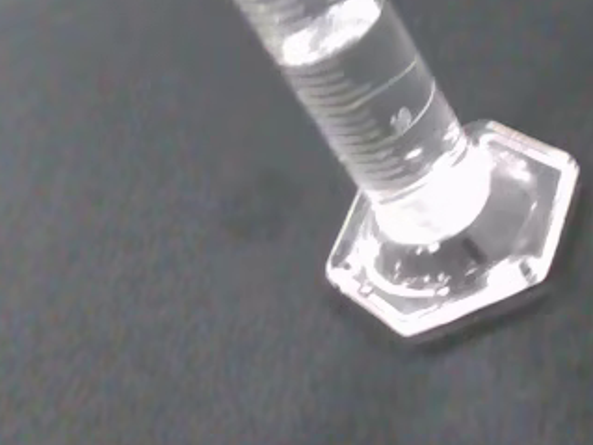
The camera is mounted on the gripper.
Question: How far is pixel <463, 431> from where the picture was taken?
a. 23cm
b. 42cm
Answer: a

Question: Is it pixel <64, 334> or pixel <426, 375> that's farther from the camera?
a. pixel <64, 334>
b. pixel <426, 375>
Answer: a

Question: Depth comparison between pixel <395, 108> and pixel <88, 10>: which is farther?
a. pixel <395, 108>
b. pixel <88, 10>
Answer: b

Question: Out of pixel <80, 364> and pixel <315, 26>, which one is the farther away?
a. pixel <80, 364>
b. pixel <315, 26>
Answer: a

Question: distance from pixel <315, 26> to pixel <80, 364>?
a. 28cm
b. 13cm
Answer: b

